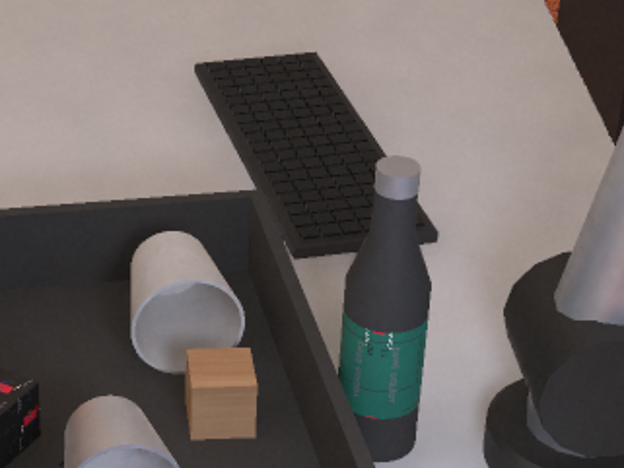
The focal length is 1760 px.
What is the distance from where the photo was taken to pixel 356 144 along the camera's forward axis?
1660 mm

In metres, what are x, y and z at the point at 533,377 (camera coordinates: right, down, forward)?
(0.150, 0.098, 1.221)

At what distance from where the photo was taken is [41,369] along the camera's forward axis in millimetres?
1359

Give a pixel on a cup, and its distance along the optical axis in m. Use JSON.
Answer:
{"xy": [179, 305], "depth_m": 1.418}

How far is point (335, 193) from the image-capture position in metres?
1.58

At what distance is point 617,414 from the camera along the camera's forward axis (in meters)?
1.22

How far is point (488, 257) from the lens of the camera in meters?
1.54

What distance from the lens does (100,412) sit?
1.17 m

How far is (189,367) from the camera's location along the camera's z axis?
1293 millimetres

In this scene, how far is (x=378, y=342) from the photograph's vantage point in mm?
1238
